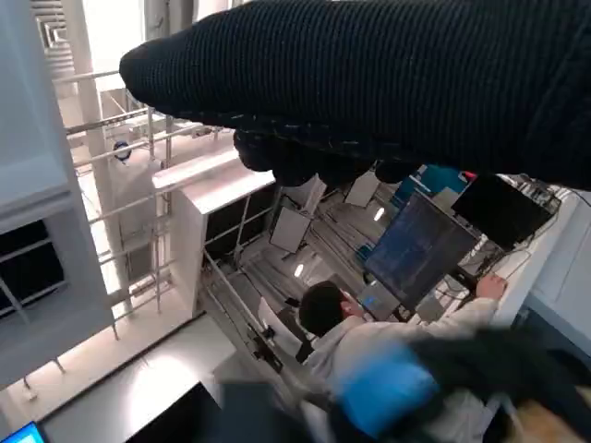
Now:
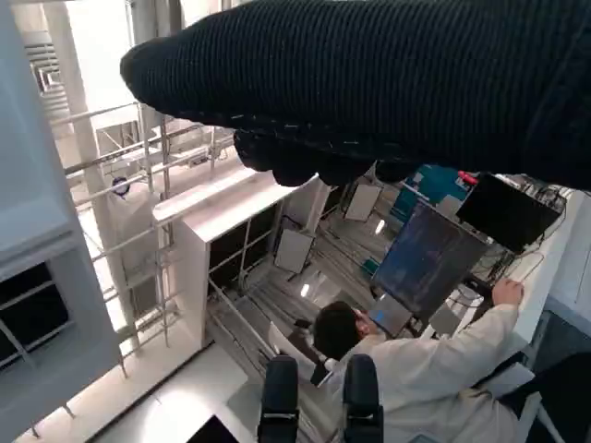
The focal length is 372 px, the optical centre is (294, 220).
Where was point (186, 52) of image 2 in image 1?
on the gripper
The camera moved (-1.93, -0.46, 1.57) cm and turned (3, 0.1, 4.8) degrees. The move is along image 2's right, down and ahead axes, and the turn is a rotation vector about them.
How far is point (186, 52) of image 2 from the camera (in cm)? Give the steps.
Match in image 1: it moves with the camera, so can't triangulate
Depth by eye ≈ 7.4 cm
